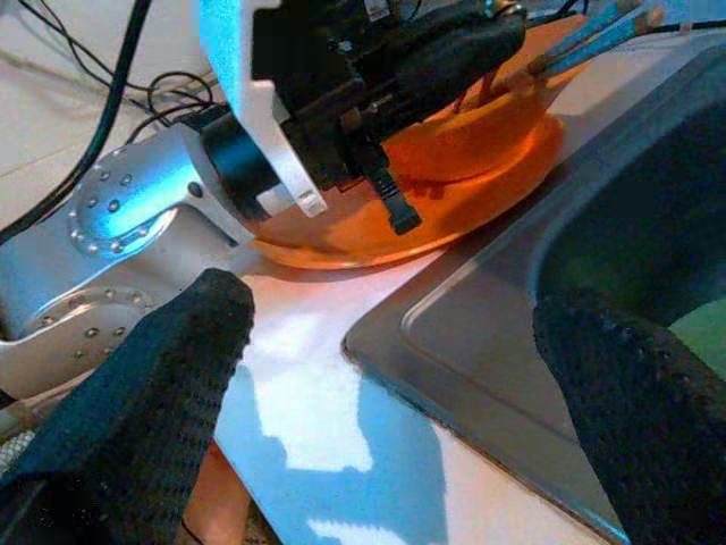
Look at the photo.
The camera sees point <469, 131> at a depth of 25.7 centimetres.
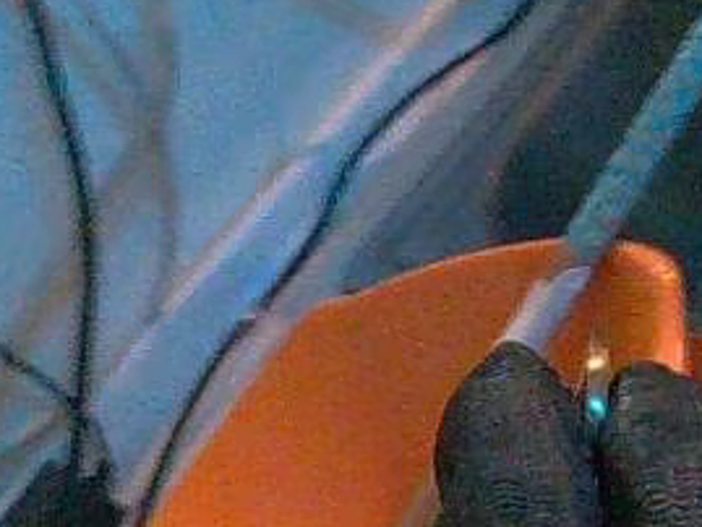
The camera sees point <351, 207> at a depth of 55.2 centimetres.
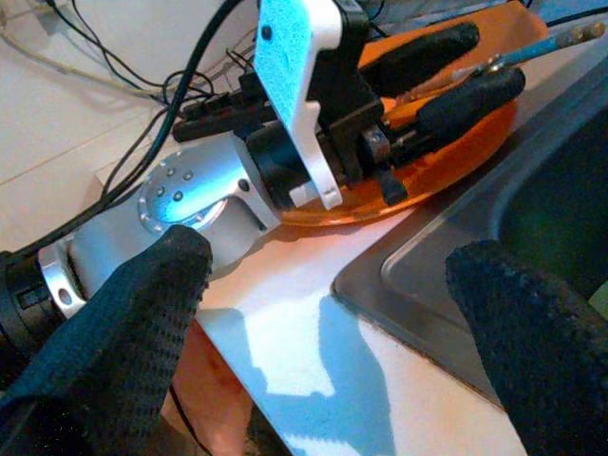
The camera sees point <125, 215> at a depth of 19.7 centimetres.
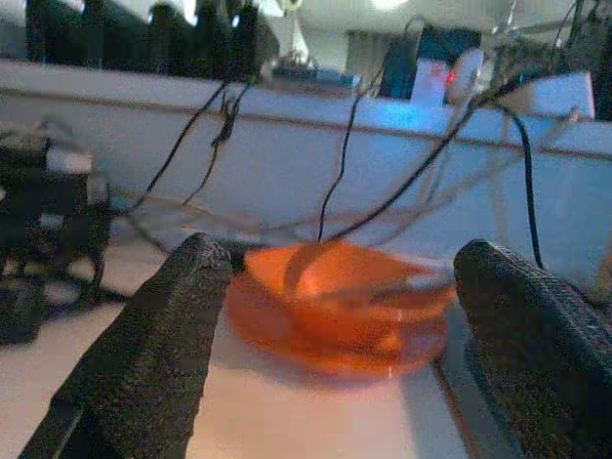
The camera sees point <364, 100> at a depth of 48.1 centimetres.
